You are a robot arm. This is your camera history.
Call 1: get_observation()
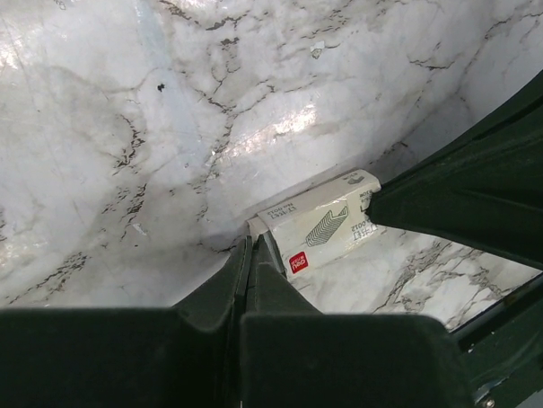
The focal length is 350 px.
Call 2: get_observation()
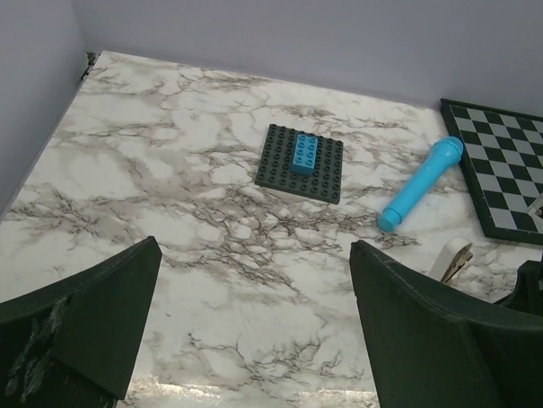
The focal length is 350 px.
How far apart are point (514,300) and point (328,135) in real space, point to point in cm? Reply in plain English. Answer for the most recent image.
A straight line from point (514,300) to point (328,135) would be 37.3 cm long.
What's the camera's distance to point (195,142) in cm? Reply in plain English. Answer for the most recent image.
Point (195,142) sits 54.5 cm from the camera.
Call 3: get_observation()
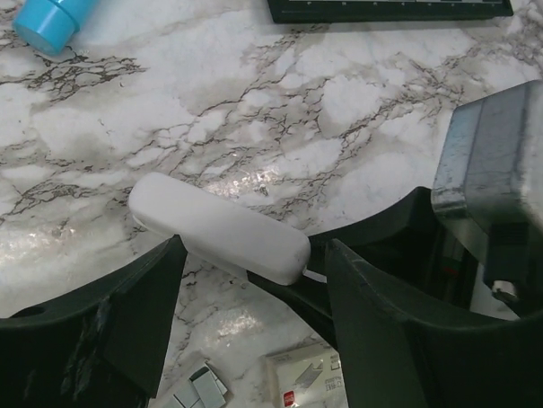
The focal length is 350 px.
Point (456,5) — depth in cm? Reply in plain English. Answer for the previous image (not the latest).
The z-distance from the camera to point (456,5) is 56.0 cm.
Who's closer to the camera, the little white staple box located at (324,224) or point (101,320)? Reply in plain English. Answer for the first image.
For the little white staple box located at (324,224) versus point (101,320), closer to the camera is point (101,320).
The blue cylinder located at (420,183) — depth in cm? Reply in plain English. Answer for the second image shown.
The depth at the blue cylinder located at (420,183) is 53.4 cm.
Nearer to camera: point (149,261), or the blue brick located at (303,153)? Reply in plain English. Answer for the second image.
Of the two, point (149,261) and the blue brick located at (303,153), the one nearest the camera is point (149,261).
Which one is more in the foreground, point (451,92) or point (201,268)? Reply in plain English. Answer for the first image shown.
Between point (451,92) and point (201,268), the one closer to the camera is point (201,268).
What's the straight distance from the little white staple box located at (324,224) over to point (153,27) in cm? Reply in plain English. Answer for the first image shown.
Going straight from the little white staple box located at (324,224) to point (153,27) covers 10.1 cm.
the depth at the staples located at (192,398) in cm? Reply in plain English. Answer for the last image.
Along the camera's viewing axis, the staples located at (192,398) are 21.6 cm out.
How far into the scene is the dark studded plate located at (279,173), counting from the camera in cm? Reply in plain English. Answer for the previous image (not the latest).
The range from the camera to the dark studded plate located at (279,173) is 52.8 cm.
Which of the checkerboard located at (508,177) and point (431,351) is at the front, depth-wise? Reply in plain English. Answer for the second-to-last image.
Depth-wise, of the checkerboard located at (508,177) and point (431,351), the nearer is point (431,351).
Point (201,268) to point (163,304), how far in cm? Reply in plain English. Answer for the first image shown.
Point (201,268) and point (163,304) are 2.3 cm apart.
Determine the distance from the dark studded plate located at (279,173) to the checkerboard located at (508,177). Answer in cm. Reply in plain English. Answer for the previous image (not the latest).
The actual distance between the dark studded plate located at (279,173) and the checkerboard located at (508,177) is close to 39.7 cm.
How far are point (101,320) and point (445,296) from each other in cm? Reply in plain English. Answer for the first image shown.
Point (101,320) and point (445,296) are 25.2 cm apart.
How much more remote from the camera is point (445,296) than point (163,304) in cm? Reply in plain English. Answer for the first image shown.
Point (445,296) sits deeper in the scene than point (163,304), by 8.5 cm.
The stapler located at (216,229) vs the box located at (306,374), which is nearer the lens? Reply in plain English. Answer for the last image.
Of the two, the stapler located at (216,229) and the box located at (306,374), the one nearest the camera is the stapler.
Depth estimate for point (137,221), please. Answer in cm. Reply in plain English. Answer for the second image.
The estimated depth of point (137,221) from the camera is 45.0 cm.
